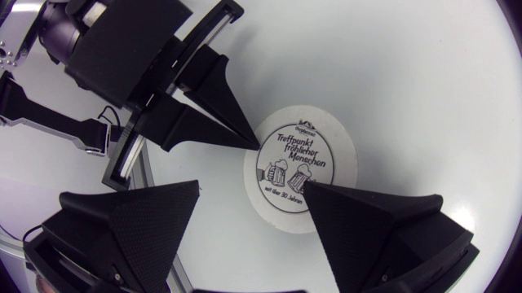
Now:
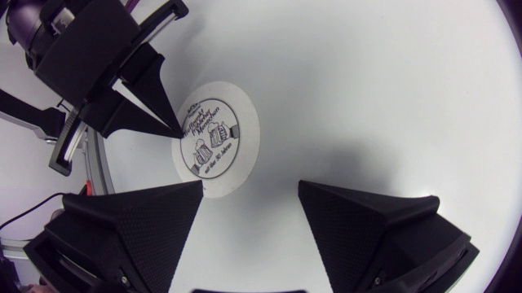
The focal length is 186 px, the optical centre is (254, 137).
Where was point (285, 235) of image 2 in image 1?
hidden
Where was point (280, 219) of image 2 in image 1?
hidden
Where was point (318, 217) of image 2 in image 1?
on the gripper
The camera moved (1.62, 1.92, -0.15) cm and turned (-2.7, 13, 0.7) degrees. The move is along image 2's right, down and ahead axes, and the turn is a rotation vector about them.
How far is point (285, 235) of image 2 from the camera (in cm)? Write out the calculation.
In image 1: hidden, so can't triangulate
Depth ~ 11.8 cm
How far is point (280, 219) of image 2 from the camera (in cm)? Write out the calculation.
In image 1: hidden, so can't triangulate
Depth ~ 12.1 cm
